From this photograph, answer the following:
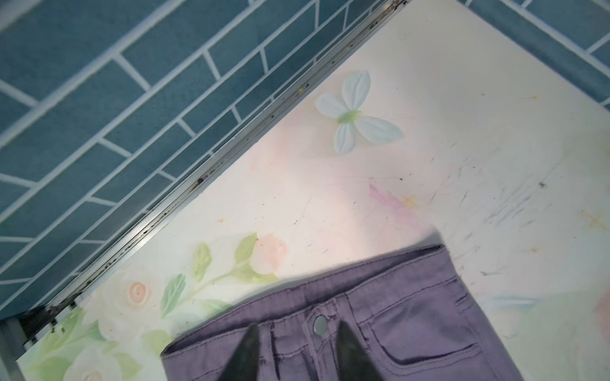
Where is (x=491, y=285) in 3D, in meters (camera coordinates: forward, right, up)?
(0.233, 0.211, -0.083)

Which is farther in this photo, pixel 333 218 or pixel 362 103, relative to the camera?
pixel 362 103

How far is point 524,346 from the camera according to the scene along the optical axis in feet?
0.72

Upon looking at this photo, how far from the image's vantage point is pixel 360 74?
0.29 metres

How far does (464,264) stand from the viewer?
0.24 meters

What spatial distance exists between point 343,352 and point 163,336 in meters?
0.26

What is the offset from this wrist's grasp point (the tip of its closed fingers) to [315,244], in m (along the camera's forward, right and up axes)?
(0.157, 0.020, 0.006)

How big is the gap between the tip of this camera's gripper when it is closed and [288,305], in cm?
15.5

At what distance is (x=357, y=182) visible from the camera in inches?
10.29

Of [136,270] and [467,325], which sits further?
[136,270]

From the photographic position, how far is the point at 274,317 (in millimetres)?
238

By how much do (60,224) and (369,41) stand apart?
1.423 feet

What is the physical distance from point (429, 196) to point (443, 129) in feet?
0.28

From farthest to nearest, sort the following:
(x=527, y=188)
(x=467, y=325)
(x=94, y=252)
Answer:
(x=94, y=252) > (x=527, y=188) > (x=467, y=325)

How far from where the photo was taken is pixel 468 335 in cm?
22.4

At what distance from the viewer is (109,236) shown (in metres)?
0.30

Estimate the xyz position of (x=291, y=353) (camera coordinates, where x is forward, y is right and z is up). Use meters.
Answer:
(0.229, -0.007, -0.150)

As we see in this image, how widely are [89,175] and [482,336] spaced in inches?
17.25

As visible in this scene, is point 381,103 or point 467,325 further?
point 381,103

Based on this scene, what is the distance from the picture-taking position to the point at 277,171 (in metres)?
0.27

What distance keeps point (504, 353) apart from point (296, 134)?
0.32 metres

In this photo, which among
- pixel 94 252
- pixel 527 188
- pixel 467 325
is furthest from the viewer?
pixel 94 252

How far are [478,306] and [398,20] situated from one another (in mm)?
358

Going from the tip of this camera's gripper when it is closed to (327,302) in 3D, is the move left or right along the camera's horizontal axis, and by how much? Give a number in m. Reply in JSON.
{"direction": "right", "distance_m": 0.033}

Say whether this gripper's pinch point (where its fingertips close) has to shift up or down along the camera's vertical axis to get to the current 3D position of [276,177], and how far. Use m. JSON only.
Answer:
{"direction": "up", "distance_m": 0.082}

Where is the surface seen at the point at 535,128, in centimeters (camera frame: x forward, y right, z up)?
(26.3, 29.2, 8.8)

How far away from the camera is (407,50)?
0.29 meters
